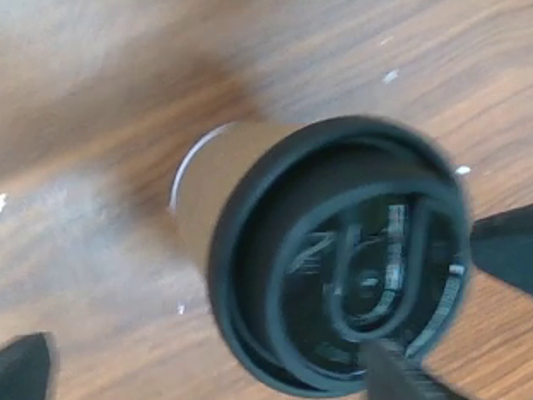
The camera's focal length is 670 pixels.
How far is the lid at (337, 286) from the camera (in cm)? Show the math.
Real span ≈ 8.1 cm
Edges: (337, 120), (337, 394)
Span in the image = 394 − 120 = 274 px
Distance from the camera = focal length × real span ÷ span in the image = 670 × 8.1 ÷ 274 = 19.8 cm
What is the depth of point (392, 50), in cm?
28.9
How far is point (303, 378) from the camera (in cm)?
19.4
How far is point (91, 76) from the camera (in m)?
0.246
